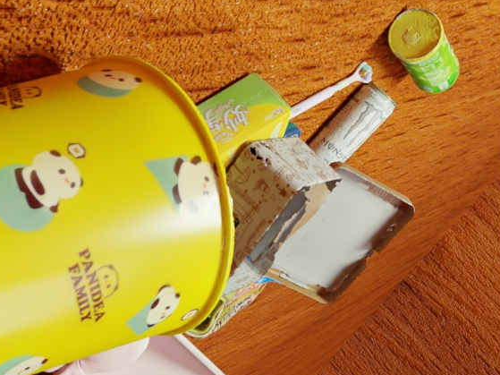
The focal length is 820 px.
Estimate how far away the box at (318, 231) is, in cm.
97.5
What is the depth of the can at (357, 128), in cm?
121.2
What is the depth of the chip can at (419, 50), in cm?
117.9
